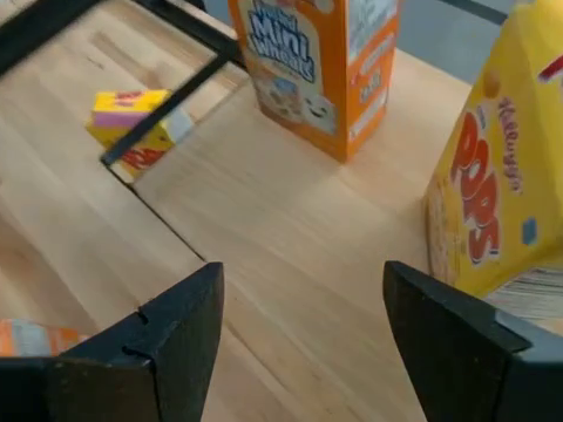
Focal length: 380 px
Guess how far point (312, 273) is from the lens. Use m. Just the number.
0.211
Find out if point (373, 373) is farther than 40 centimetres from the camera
No.
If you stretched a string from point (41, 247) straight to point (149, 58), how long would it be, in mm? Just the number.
287
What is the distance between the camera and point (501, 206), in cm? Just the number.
11.4
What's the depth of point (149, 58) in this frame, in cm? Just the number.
52.0
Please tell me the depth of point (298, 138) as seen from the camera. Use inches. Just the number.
9.8
